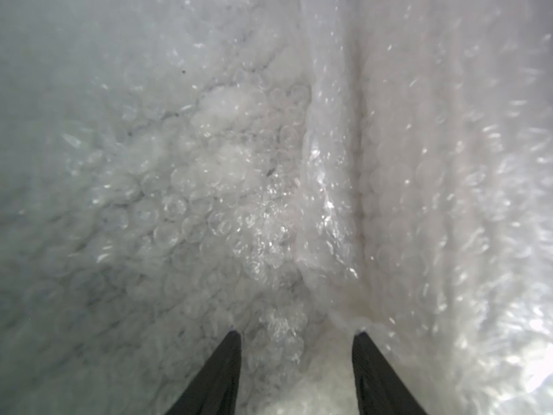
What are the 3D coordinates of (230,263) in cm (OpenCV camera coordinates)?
(-1.9, 2.3, 10.1)

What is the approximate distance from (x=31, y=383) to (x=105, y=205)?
2.30 inches

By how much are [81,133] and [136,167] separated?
2.1 centimetres

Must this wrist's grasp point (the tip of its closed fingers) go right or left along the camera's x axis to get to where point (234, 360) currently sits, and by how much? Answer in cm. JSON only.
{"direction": "left", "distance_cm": 2.2}

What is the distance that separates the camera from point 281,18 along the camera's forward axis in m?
0.12

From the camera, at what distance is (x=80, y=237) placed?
3.52 inches

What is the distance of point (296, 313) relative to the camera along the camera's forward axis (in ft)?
0.35

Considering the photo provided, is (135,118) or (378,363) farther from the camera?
(135,118)

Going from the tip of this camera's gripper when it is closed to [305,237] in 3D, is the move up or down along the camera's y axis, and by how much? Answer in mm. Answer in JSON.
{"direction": "up", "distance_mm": 38}

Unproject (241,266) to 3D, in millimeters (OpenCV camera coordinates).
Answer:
(-15, 24, 102)

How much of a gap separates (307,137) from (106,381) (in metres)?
0.12

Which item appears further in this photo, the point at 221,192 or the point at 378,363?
the point at 221,192

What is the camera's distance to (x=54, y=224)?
88 mm

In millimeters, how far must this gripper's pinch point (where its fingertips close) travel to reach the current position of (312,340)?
17

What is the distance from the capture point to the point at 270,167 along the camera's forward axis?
0.356ft

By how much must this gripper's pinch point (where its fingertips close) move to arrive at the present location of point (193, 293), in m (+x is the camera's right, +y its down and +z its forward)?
(-0.041, -0.019, 0.002)

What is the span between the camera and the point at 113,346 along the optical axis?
0.290 ft

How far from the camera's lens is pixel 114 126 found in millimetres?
95

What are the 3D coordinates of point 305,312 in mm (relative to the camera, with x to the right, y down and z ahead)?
(14, 46, 107)

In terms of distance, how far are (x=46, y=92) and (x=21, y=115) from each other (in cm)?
1.1

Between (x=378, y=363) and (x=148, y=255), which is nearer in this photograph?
(x=378, y=363)

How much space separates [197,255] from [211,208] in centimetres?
1.9

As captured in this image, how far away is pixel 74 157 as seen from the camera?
0.09m

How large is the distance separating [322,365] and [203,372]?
60 millimetres

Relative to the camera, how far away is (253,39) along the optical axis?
0.11m
